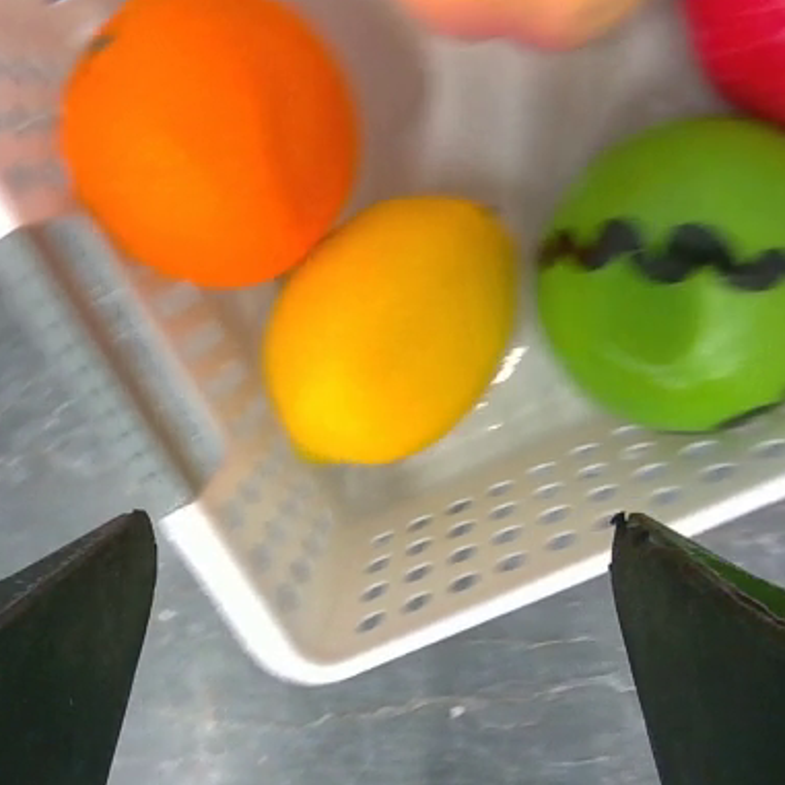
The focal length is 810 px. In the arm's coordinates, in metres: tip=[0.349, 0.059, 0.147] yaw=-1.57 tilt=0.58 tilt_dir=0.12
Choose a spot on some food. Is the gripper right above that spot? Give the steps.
Food: pixel (390, 328)
Where the gripper would land: (401, 408)
Error right in the picture ≈ -0.003 m
Error up in the picture ≈ 0.022 m
Picture right, in the arm's axes = (cos(yaw), sin(yaw)) = (cos(-1.57), sin(-1.57)) = (0.001, -1.000)
Picture up, in the arm's axes = (-sin(yaw), cos(yaw)) = (1.000, 0.001)
Move = error right × picture right + error up × picture up = -0.003 × (0.001, -1.000) + 0.022 × (1.000, 0.001) = (0.022, 0.003) m
Goal = tip + move = (0.349, 0.059) + (0.022, 0.003) = (0.371, 0.062) m
Distance to move = √(0.022² + 0.003²) = 0.022 m
Lined up (within 0.02 m)? 0.022 ≥ 0.02, so no
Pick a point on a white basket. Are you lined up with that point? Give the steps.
White basket: pixel (411, 596)
Where the gripper would land: (401, 408)
Error right in the picture ≈ 0.003 m
Error up in the picture ≈ -0.054 m
Picture right, in the arm's axes = (cos(yaw), sin(yaw)) = (cos(-1.57), sin(-1.57)) = (0.001, -1.000)
Picture up, in the arm's axes = (-sin(yaw), cos(yaw)) = (1.000, 0.001)
Move = error right × picture right + error up × picture up = 0.003 × (0.001, -1.000) + (-0.054) × (1.000, 0.001) = (-0.054, -0.003) m
Goal = tip + move = (0.349, 0.059) + (-0.054, -0.003) = (0.295, 0.056) m
Distance to move = √((-0.054)² + (-0.003)²) = 0.054 m
Lined up (within 0.02 m)? 0.054 ≥ 0.02, so no
